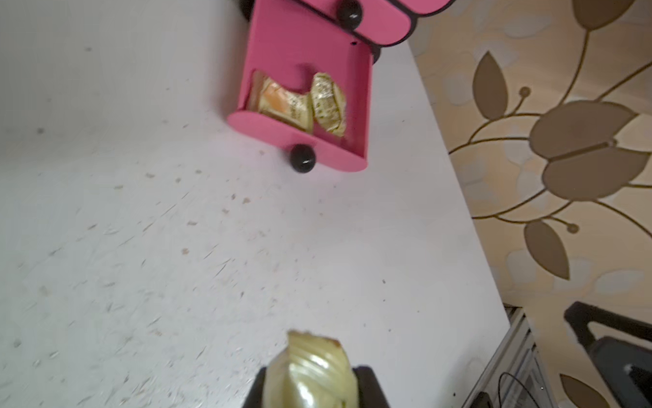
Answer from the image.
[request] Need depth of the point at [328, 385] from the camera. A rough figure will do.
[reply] 0.08 m
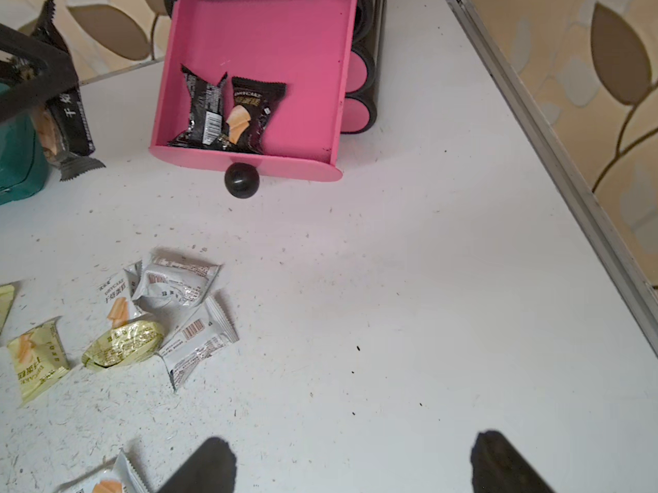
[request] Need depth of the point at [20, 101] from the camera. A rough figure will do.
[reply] 0.19 m
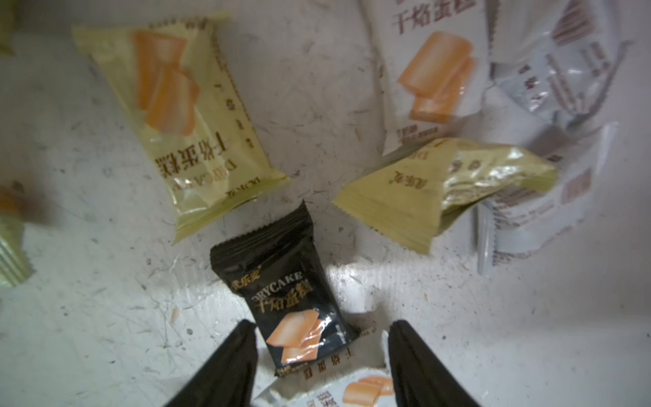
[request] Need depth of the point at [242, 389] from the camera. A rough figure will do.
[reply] 0.08 m
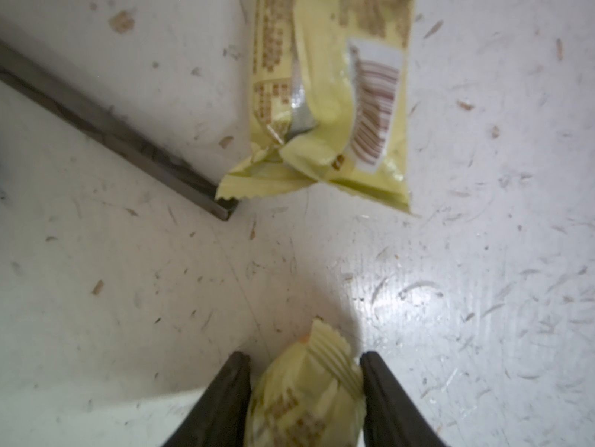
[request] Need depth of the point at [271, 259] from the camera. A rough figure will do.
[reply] 0.09 m
